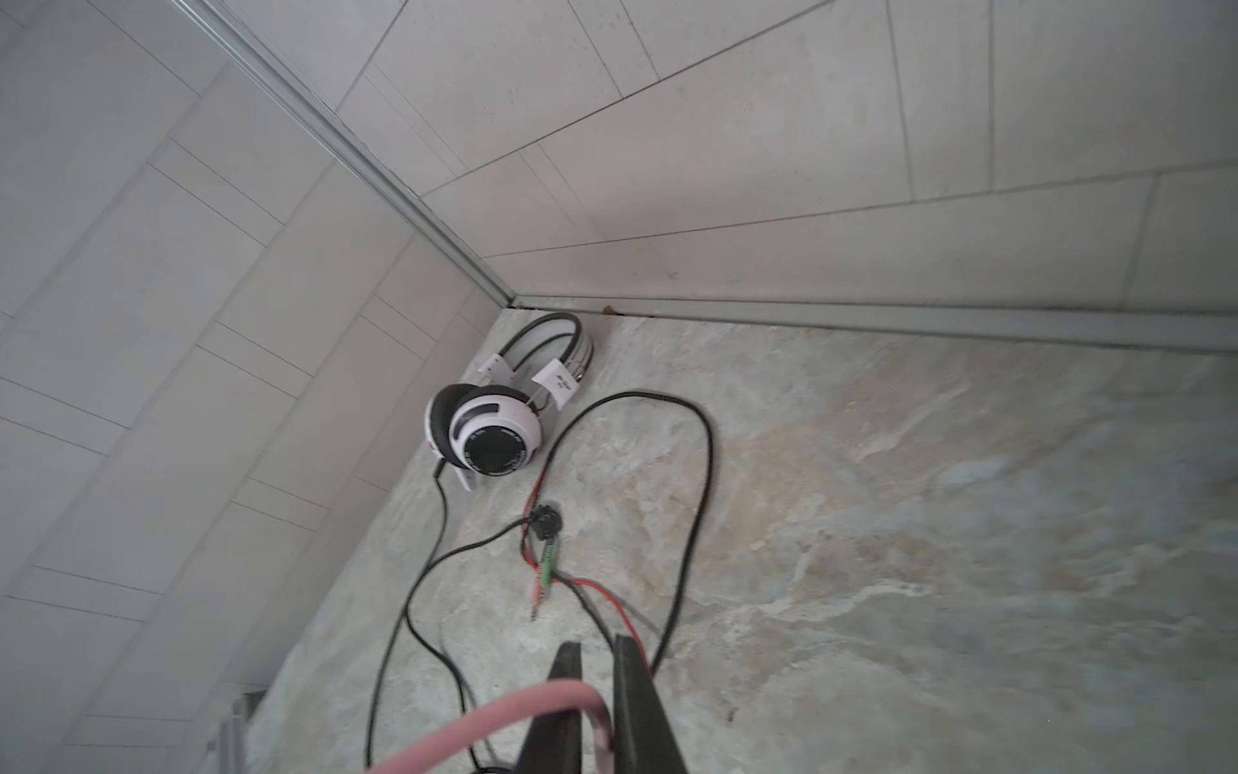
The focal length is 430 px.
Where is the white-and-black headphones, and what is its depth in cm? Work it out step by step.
Pixel: (483, 423)
Edge pixels: (442, 458), (592, 344)
Size in the image = sqrt((592 - 442)**2 + (458 - 344)**2) = 188 px
Physical size ~ 21.0 cm
Depth = focal length * physical size / size in the image = 430 * 21.0 / 188 = 48.0 cm
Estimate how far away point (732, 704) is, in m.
0.27
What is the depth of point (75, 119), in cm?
47.6
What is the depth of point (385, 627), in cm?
53.3
